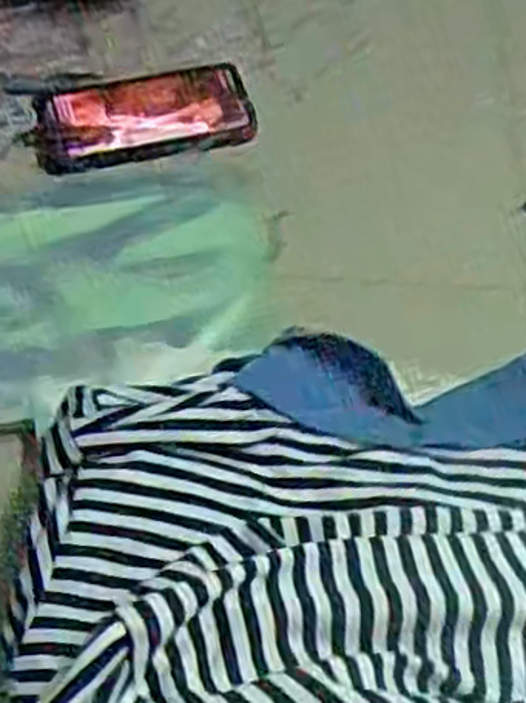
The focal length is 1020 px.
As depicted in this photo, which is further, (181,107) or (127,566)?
(181,107)

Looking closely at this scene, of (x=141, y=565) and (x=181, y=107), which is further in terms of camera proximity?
(x=181, y=107)

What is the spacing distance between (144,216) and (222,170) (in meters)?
0.071

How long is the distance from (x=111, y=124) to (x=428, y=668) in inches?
19.63

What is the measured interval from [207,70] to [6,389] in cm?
32.6

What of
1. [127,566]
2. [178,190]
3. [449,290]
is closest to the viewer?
[127,566]

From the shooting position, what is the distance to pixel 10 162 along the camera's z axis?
776 millimetres

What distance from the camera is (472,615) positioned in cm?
46.8

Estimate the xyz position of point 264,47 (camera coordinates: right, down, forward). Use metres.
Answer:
(0.001, -0.253, 0.915)

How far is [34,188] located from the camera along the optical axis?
2.491ft

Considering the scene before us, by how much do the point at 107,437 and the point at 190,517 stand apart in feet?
0.202

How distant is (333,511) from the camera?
53.7 cm

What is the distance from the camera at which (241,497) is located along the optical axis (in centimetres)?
54.1

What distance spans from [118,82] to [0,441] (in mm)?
317

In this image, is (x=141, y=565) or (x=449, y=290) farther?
(x=449, y=290)

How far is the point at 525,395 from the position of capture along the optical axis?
22.85 inches

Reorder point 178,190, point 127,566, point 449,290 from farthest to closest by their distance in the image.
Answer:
point 449,290, point 178,190, point 127,566

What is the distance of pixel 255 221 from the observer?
0.746m

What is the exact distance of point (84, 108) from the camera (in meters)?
0.801

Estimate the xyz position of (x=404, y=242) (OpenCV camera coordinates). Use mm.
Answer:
(160, -119, 1191)

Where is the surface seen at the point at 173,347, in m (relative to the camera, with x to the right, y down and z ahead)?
(-0.058, -0.001, 0.665)

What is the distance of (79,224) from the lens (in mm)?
741

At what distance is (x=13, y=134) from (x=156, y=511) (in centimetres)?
37.0
